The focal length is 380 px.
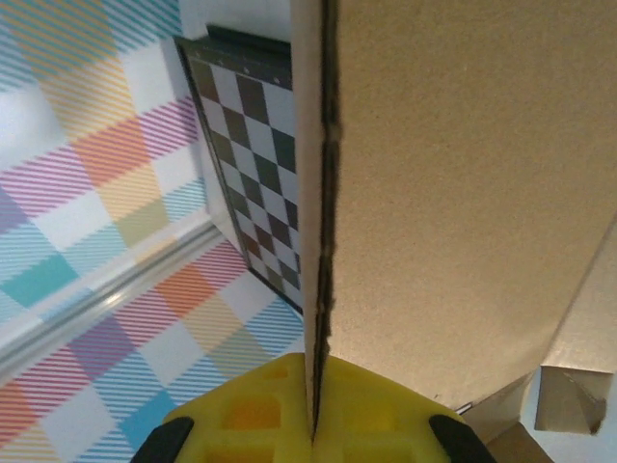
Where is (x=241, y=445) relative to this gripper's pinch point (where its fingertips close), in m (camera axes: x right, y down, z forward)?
(-0.011, -0.002, -0.035)

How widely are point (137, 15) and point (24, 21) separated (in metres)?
0.11

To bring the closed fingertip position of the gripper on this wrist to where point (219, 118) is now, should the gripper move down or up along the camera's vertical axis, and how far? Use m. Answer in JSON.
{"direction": "up", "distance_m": 0.157}

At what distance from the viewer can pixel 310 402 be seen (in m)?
0.06

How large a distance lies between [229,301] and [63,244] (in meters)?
0.31

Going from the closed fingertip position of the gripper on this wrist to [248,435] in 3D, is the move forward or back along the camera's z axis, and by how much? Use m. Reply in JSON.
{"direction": "back", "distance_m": 0.033}

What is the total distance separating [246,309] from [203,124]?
16.33 inches

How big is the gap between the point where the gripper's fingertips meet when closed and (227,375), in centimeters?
64.3

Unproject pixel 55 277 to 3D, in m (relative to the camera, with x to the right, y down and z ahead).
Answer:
(-0.397, 0.071, 0.599)

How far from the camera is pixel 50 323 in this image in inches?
25.99

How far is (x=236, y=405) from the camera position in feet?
0.23

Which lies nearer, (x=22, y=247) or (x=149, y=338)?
(x=22, y=247)

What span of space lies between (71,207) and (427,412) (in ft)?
1.91

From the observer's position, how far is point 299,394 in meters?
0.07

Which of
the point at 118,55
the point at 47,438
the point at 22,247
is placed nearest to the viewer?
the point at 118,55

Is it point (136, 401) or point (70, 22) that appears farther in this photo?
point (136, 401)

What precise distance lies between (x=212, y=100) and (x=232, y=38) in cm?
6.5

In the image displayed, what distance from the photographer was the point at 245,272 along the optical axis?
78.9 centimetres

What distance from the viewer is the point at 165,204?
66.4 cm

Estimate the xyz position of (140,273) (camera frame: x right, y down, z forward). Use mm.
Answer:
(-319, 79, 735)

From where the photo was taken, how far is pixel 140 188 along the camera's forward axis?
59.5 centimetres

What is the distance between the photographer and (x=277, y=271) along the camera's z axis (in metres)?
0.52

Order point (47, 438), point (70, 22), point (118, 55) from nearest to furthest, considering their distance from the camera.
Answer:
point (70, 22), point (118, 55), point (47, 438)

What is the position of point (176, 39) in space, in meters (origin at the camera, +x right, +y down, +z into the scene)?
(-0.126, -0.192, 0.372)

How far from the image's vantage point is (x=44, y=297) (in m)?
0.61

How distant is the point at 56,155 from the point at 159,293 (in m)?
0.36

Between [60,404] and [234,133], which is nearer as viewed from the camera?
[234,133]
